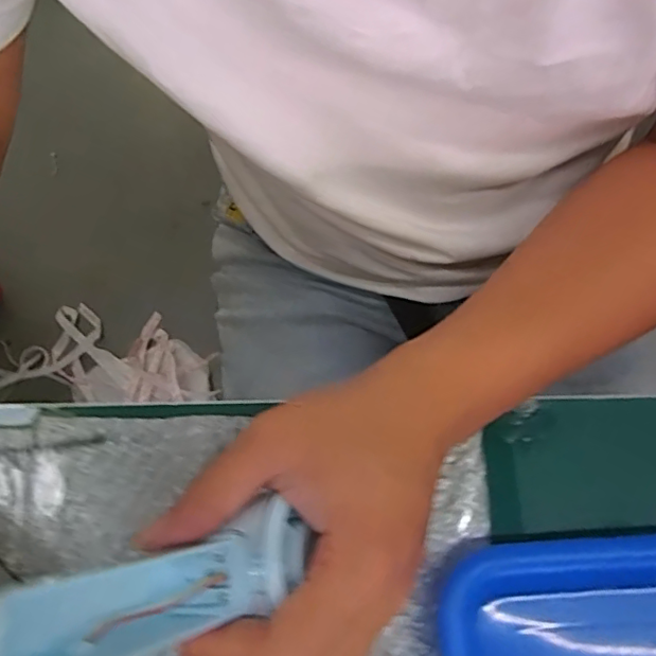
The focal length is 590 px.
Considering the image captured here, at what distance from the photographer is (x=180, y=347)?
1.05 meters

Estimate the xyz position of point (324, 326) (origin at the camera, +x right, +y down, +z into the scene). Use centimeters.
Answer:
(-0.3, -0.1, 45.6)

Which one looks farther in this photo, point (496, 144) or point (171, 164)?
point (171, 164)

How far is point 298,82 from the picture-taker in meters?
0.27

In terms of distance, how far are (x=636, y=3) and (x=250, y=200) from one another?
0.871 ft

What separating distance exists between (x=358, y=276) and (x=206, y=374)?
0.66 m

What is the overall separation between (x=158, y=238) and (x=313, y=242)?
2.781 feet

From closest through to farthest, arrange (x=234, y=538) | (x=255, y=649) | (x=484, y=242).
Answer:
(x=255, y=649), (x=234, y=538), (x=484, y=242)

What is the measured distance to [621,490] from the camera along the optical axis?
0.58m

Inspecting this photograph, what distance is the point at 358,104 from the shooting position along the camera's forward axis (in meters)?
0.29

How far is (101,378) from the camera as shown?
1049mm

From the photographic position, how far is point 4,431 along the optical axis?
0.29 meters

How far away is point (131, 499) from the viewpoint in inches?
10.87

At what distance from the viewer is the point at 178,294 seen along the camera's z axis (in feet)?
3.90

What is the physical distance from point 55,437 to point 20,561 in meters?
0.06

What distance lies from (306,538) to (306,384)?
0.22m

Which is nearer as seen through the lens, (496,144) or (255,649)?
(255,649)

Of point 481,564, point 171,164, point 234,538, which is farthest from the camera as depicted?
point 171,164

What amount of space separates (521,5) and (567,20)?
0.70 inches

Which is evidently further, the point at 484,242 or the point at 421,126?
the point at 484,242

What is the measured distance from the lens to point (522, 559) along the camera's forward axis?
254mm

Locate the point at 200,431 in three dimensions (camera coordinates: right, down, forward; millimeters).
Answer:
(-62, 50, 282)

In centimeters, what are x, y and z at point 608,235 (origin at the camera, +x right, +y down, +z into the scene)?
(13.1, -4.3, 28.4)
